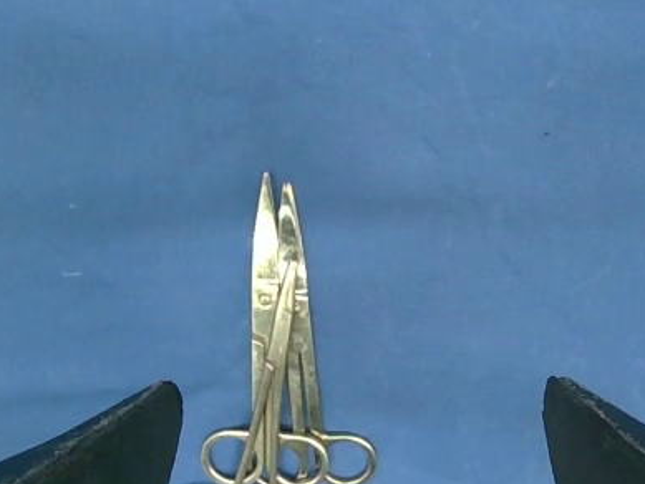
Let me know the depth of the point at (136,173).
Answer: It's about 10 in away.
Check which of the point at (460,75) and the point at (478,415) is farther from the camera.
Answer: My answer is the point at (478,415).
depth of the point at (375,110)
Answer: About 9 in.
Find the depth of the point at (204,87).
Answer: Maybe 9 in.
